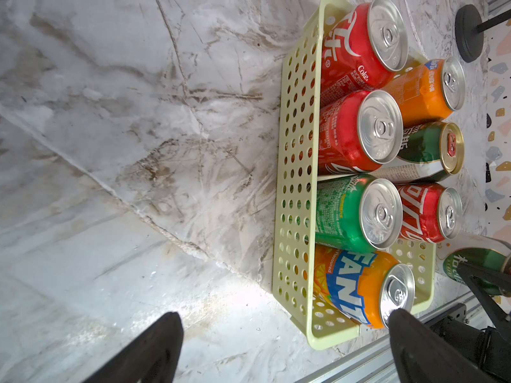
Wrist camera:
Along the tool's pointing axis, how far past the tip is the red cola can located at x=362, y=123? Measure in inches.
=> approximately 4.4in
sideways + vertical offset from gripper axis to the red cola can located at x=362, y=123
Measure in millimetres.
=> right: 60mm; up: 62mm
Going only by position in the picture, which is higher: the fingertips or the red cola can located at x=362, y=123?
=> the red cola can located at x=362, y=123
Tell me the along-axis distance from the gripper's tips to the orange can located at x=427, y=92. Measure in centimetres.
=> approximately 18.4cm
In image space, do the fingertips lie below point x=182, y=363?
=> no
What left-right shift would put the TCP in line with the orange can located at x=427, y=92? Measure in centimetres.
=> right: 14.9cm
